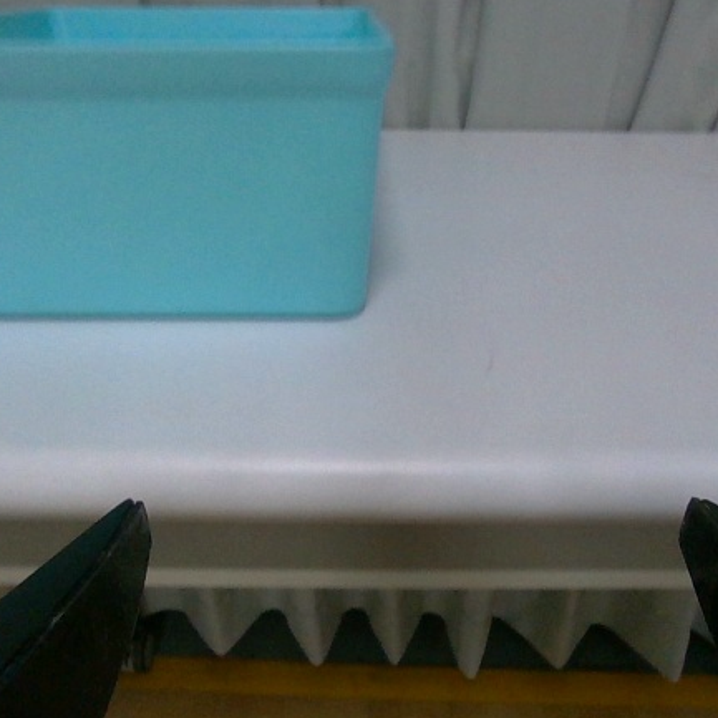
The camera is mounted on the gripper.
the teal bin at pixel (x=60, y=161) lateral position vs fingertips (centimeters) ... left by 12
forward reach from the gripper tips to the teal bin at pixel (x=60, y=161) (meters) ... 0.19
